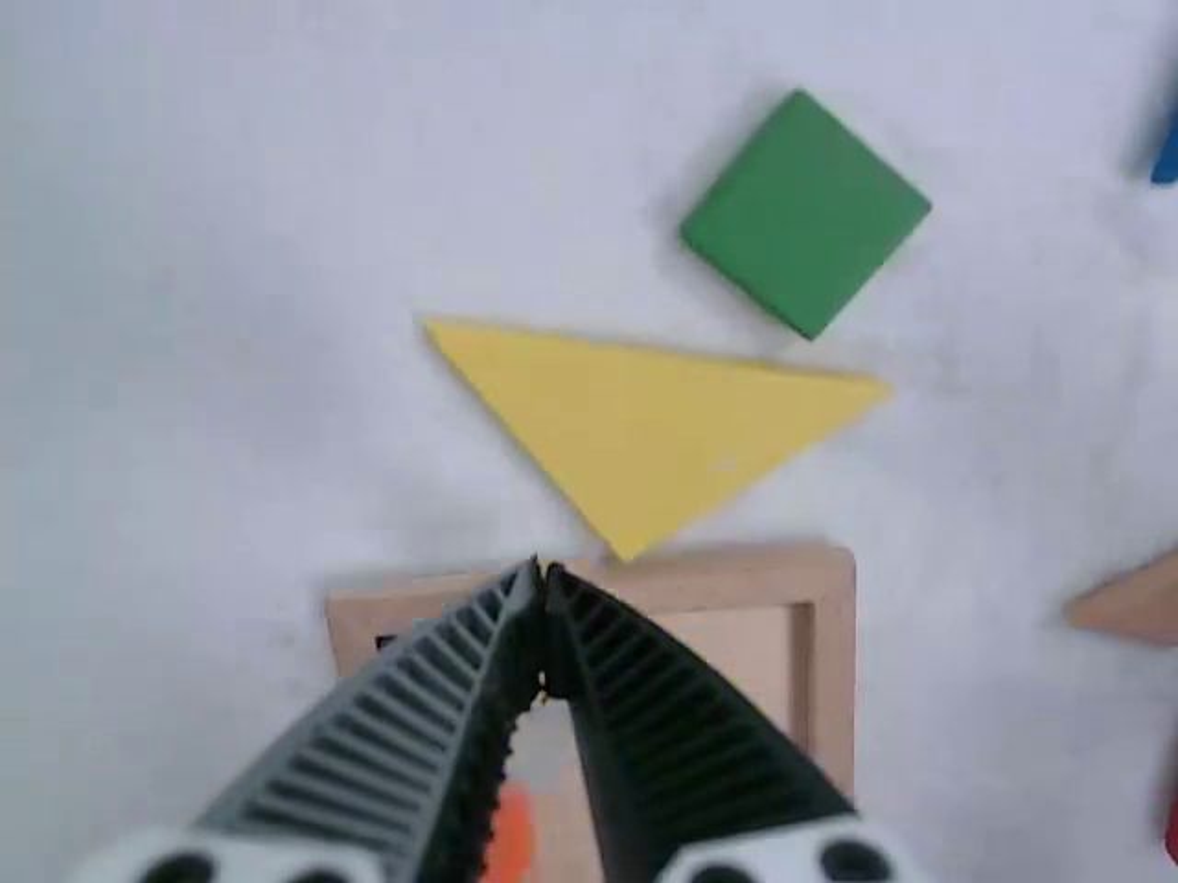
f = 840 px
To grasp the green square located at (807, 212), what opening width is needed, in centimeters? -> 3.5 cm
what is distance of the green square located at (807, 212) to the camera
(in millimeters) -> 156 mm
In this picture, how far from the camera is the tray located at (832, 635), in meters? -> 0.186 m
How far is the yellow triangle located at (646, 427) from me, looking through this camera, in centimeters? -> 16.8 cm
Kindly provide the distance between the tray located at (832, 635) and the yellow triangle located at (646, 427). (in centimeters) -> 6.5 cm
